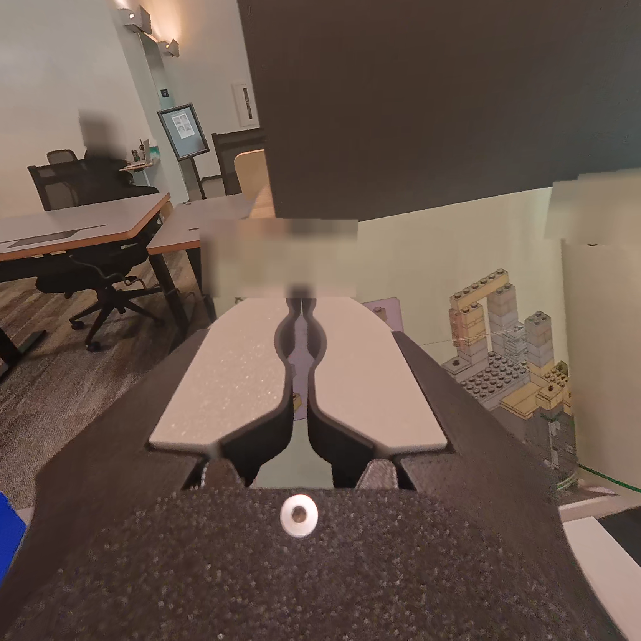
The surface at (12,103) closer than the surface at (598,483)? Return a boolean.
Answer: False
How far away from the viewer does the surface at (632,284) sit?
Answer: 0.17 m
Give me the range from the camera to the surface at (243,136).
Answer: 2.04 m
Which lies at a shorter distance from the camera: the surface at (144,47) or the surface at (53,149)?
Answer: The surface at (53,149)
